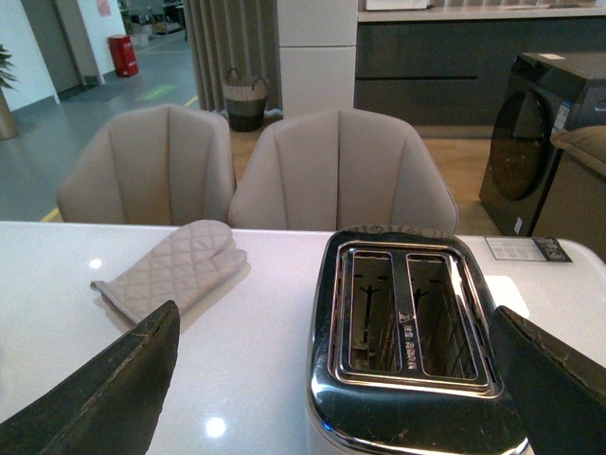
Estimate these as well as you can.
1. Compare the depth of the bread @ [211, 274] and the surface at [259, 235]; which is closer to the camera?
I can't tell, because I don't see any bread.
2. Point to the toaster, then give the depth in m.
[407, 323], 0.306m
